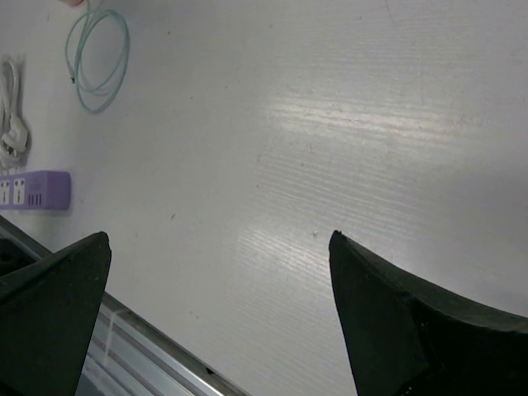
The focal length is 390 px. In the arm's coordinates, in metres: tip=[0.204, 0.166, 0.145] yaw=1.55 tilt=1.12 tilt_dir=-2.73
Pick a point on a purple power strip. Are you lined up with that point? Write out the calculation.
Purple power strip: pixel (37, 189)
Where the gripper would land if lowered vertically: (365, 233)
Offset right in the picture ≈ -0.397 m
Offset up in the picture ≈ 0.048 m
Picture right, in the arm's axes = (cos(yaw), sin(yaw)) = (cos(1.55), sin(1.55)) = (0.021, 1.000)
Picture up, in the arm's axes = (-sin(yaw), cos(yaw)) = (-1.000, 0.021)
Move = offset right × picture right + offset up × picture up = -0.397 × (0.021, 1.000) + 0.048 × (-1.000, 0.021) = (-0.056, -0.396) m
Target = tip + move = (0.204, 0.166) + (-0.056, -0.396) = (0.148, -0.230) m
Distance to move = √((-0.056)² + (-0.396)²) = 0.400 m
Lined up (within 0.02 m)? 0.400 ≥ 0.02, so no
